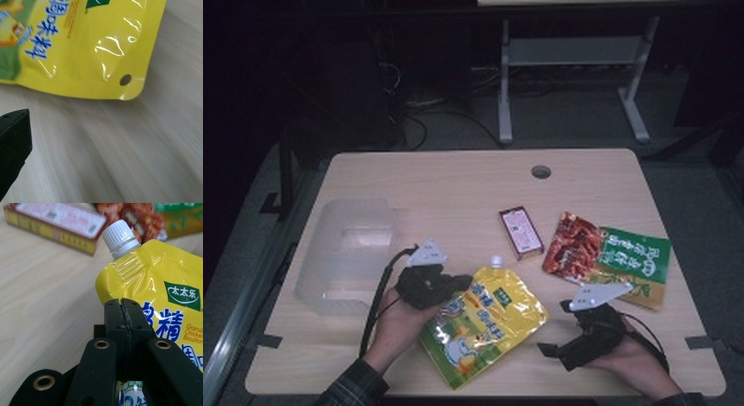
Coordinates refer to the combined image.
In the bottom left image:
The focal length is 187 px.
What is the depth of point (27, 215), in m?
0.226
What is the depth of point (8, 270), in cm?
20.1
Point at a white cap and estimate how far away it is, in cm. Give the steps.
Position in the image: (119, 239)
Edges: (107, 245), (132, 231)
Apparent size = √((132 - 107)² + (245 - 231)²) = 29 px
True size ≈ 2.1 cm
Depth = focal length · true size / apparent size = 187 · 2.1 / 29 = 13.5 cm
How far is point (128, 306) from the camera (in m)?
0.098
